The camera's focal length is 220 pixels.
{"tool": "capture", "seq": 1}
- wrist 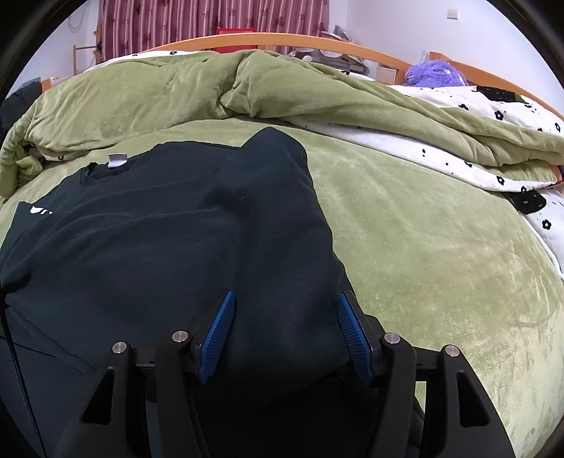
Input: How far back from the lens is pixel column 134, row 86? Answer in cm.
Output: Looks like 33.9 centimeters.
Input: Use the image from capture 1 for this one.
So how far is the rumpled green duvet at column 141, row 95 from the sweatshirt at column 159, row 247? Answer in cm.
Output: It's about 47.9 centimeters.
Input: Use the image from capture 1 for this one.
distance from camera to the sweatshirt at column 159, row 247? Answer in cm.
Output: It's roughly 13.5 centimeters from the lens.
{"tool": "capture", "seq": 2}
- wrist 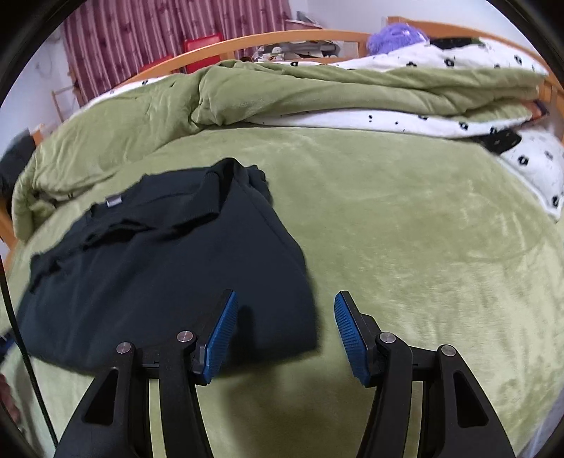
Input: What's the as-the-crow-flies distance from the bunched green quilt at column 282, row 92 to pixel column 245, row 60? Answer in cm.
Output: They're about 143.0 centimeters apart.
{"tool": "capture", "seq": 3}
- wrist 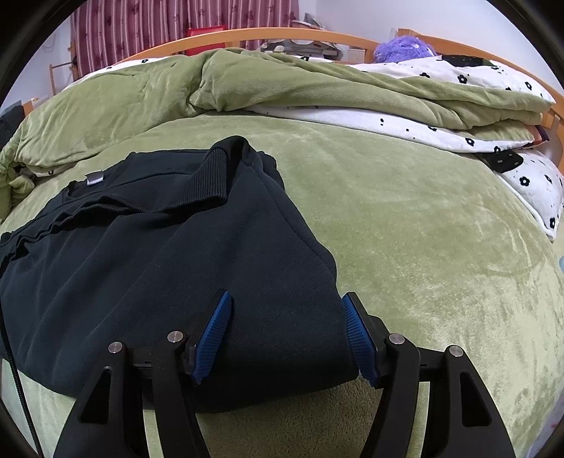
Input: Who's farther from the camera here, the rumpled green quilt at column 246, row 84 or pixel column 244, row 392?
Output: The rumpled green quilt at column 246, row 84 is more distant.
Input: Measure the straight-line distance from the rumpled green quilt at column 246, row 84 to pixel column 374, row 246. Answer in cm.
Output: Close to 37.7 centimeters.
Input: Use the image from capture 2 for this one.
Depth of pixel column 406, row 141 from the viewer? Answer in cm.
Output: I'd say 31.8 centimeters.
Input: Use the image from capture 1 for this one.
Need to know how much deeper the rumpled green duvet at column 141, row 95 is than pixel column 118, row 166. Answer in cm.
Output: Just about 9.4 centimeters.
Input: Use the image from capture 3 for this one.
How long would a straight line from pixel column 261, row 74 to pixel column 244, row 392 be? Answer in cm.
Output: My estimate is 46.3 centimeters.
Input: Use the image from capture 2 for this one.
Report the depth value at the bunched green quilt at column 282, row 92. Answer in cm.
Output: The depth is 35.1 centimeters.
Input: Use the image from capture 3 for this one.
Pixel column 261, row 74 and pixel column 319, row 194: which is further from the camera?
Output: Pixel column 261, row 74 is the more distant one.
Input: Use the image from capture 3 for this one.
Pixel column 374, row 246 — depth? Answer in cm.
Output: Approximately 16.5 centimeters.
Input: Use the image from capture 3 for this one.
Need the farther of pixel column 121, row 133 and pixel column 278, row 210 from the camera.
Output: Pixel column 121, row 133 is the farther one.
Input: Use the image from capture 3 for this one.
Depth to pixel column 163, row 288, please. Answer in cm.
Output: 11.5 centimeters.
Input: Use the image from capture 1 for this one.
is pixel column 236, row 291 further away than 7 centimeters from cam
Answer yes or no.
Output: Yes
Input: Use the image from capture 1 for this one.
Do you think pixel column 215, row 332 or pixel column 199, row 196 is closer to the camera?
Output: It's pixel column 215, row 332.
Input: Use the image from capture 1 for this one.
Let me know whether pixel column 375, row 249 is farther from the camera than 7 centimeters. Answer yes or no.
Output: Yes
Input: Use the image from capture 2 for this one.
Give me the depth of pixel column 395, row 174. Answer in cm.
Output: 25.4 centimeters or so.
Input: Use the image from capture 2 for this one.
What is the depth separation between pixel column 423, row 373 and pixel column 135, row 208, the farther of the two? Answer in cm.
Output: Around 14.9 centimeters deeper.
